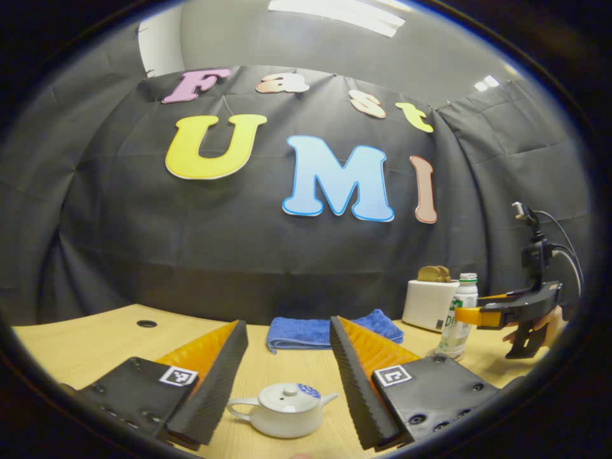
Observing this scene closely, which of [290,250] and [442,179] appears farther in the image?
[442,179]

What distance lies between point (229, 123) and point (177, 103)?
0.352 metres

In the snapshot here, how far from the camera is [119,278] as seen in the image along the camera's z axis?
0.444 meters

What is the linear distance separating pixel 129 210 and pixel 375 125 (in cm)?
105.4

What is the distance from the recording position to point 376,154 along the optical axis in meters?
0.717

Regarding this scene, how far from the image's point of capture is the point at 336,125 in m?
0.724

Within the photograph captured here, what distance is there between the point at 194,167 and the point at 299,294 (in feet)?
1.852

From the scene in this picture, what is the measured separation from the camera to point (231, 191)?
58.1 centimetres

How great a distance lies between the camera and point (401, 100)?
909 millimetres

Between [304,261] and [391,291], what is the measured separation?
326 mm

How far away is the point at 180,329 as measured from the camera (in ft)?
1.282

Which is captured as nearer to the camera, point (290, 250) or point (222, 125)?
point (290, 250)

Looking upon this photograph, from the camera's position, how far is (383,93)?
88.9 cm

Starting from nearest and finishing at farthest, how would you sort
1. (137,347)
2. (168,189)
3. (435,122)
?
(137,347) → (168,189) → (435,122)

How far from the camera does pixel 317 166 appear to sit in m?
0.652

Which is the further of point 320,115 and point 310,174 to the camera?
point 320,115

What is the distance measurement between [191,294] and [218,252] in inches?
6.76

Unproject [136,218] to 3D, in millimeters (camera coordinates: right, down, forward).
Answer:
(-543, -47, 487)

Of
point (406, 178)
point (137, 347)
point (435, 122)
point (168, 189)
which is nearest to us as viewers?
point (137, 347)

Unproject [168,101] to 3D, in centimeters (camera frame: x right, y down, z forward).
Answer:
(-63.1, -71.7, 62.0)

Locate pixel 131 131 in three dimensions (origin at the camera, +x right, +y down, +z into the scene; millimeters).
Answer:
(-728, -496, 525)

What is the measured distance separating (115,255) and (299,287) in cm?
62.8

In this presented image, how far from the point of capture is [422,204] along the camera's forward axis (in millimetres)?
715
